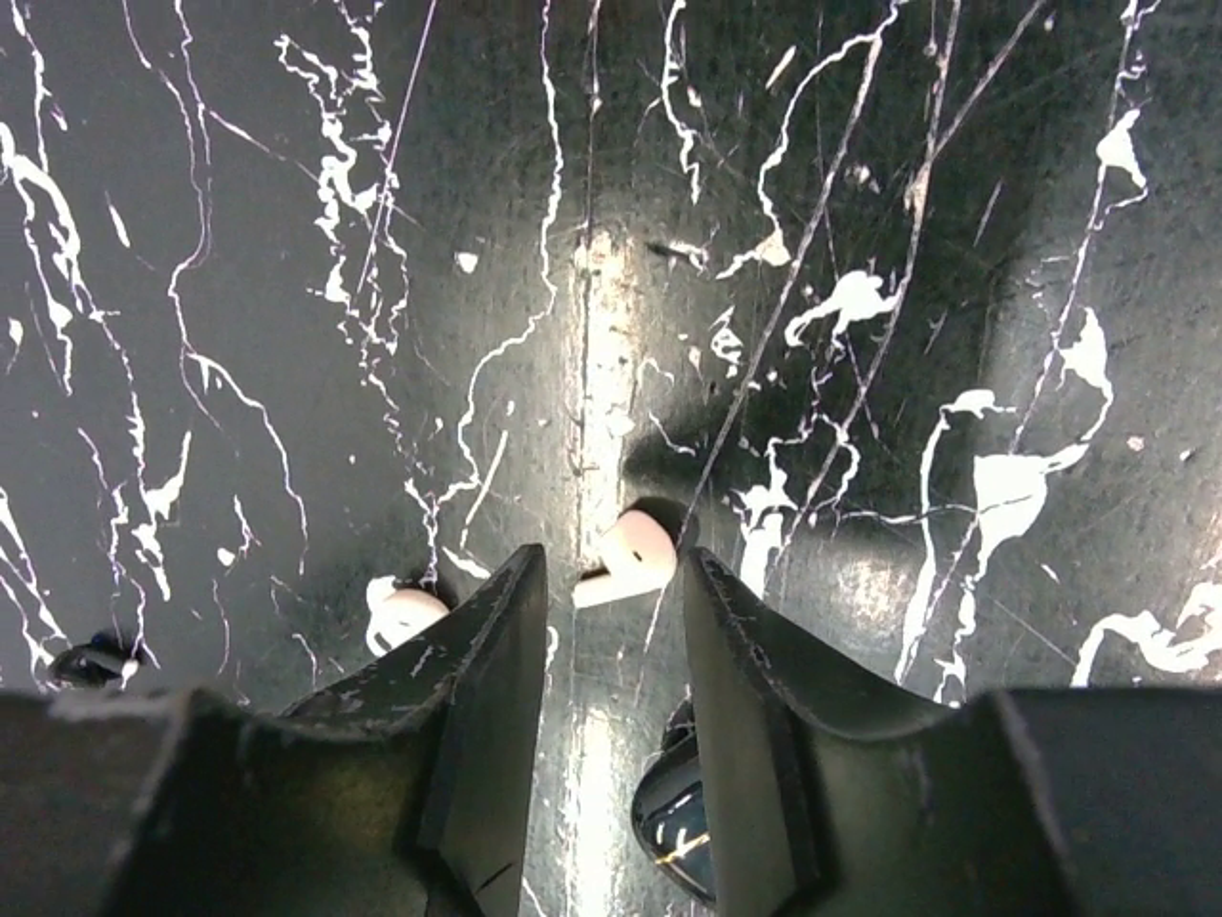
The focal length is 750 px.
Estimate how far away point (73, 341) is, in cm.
21.3
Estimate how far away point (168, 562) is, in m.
0.23
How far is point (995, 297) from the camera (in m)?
0.13
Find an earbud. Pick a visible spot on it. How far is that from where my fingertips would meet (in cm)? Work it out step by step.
Where the fingertips would meet: pixel (609, 564), depth ≈ 14.9 cm
Earbud: pixel (638, 553), depth ≈ 16.7 cm
Ahead = object depth - fingertip depth = 16.7 - 14.9 = 1.8 cm
Right of the fingertips ≈ 0.6 cm
Down from the fingertips ≈ 0.0 cm
Distance = √(ahead² + right² + down²) = √(1.8² + 0.6² + 0.0²) = 1.9 cm
